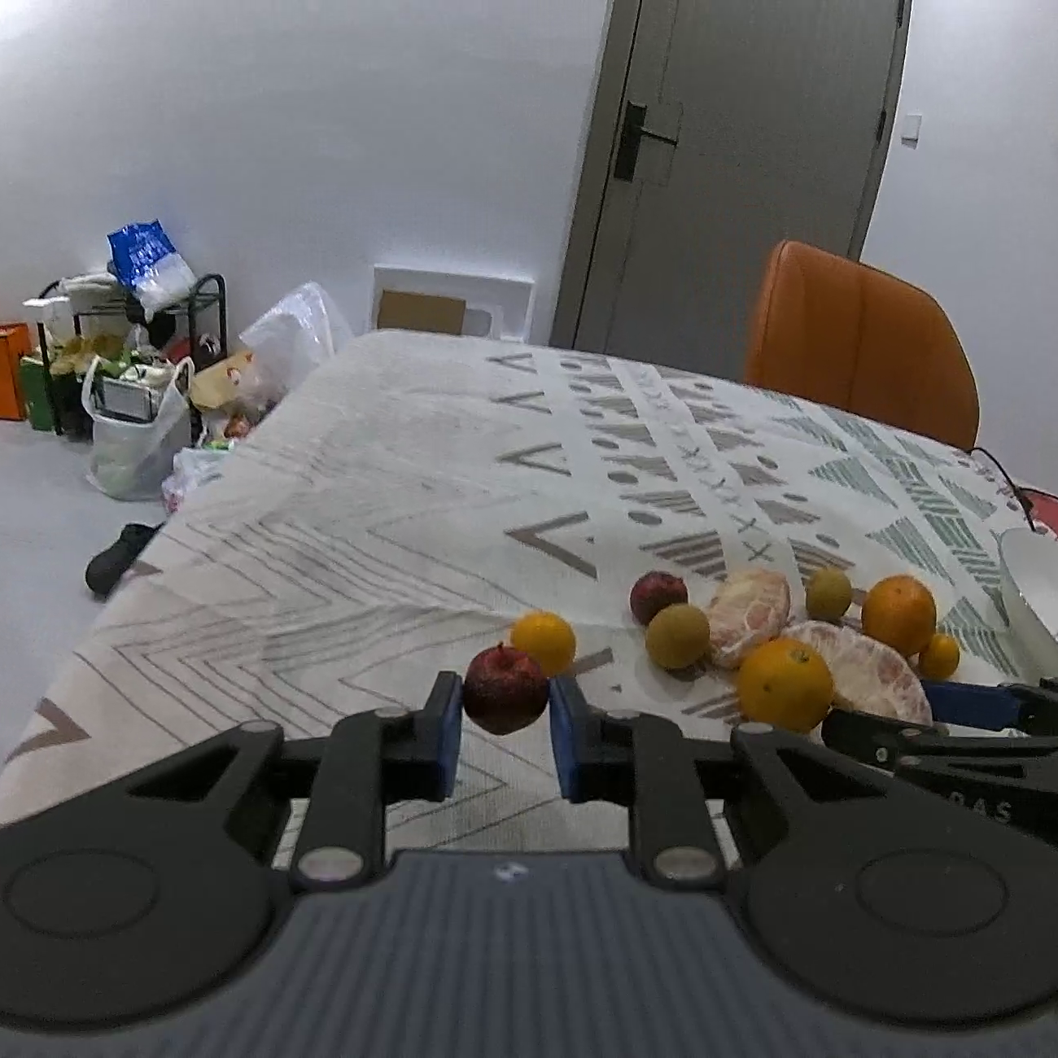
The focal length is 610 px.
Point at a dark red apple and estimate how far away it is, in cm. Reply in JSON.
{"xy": [504, 692], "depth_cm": 14.4}
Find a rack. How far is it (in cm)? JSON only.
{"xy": [210, 291], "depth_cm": 152.3}
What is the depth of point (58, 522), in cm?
128.5
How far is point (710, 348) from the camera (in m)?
1.691
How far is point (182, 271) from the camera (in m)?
1.441
